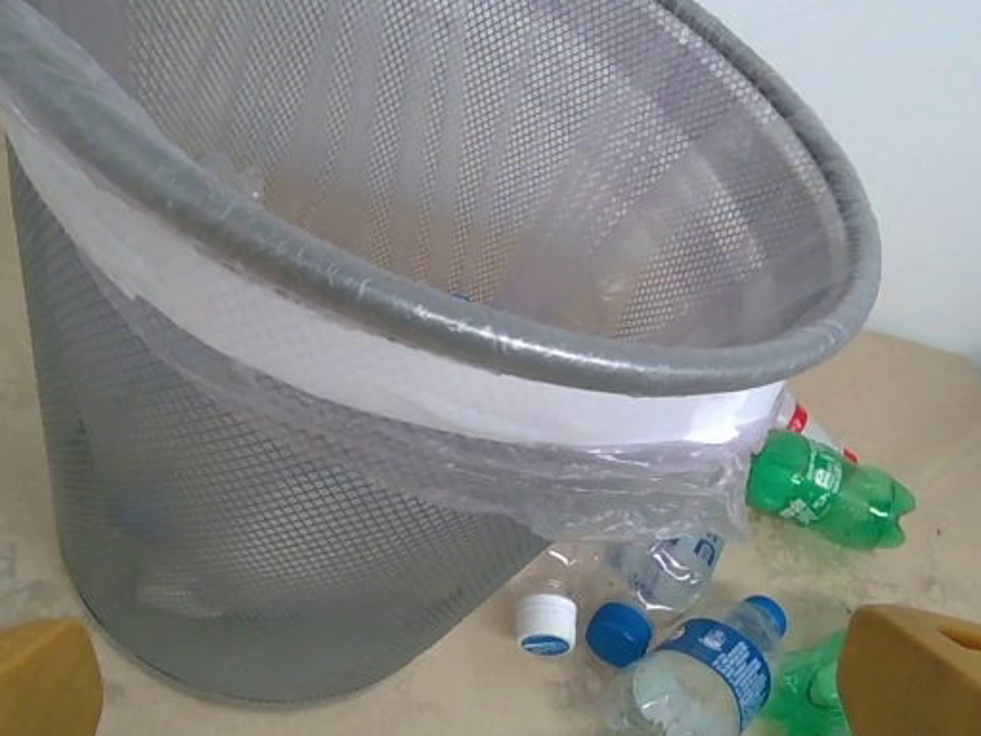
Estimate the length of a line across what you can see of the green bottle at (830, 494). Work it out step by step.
True size ~ 5.3 cm
Opposite edges: (817, 528), (845, 459)
Apparent size = sqrt((845 - 817)**2 + (528 - 459)**2) = 74 px
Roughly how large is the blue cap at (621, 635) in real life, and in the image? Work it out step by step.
True size ~ 3.2 cm
Opposite edges: (590, 620), (647, 648)
Apparent size = sqrt((647 - 590)**2 + (648 - 620)**2) = 64 px
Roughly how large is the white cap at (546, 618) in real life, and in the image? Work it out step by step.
True size ~ 3.0 cm
Opposite edges: (546, 595), (546, 654)
Apparent size = 654 - 595 = 59 px
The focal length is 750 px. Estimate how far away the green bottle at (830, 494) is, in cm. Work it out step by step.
Depth = focal length * true size / apparent size = 750 * 5.3 / 74 = 53.7 cm
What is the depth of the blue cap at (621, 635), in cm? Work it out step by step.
Depth = focal length * true size / apparent size = 750 * 3.2 / 64 = 37.5 cm
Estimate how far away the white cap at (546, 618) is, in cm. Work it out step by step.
Depth = focal length * true size / apparent size = 750 * 3.0 / 59 = 38.1 cm
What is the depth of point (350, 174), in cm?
36.9
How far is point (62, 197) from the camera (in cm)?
14.4
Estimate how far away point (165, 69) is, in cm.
28.2
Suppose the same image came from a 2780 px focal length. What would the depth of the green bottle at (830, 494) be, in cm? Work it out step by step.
Depth = focal length * true size / apparent size = 2780 * 5.3 / 74 = 199.1 cm
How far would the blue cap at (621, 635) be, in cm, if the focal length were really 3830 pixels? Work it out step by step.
Depth = focal length * true size / apparent size = 3830 * 3.2 / 64 = 191.5 cm
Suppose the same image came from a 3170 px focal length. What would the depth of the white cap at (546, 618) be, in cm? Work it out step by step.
Depth = focal length * true size / apparent size = 3170 * 3.0 / 59 = 161.2 cm
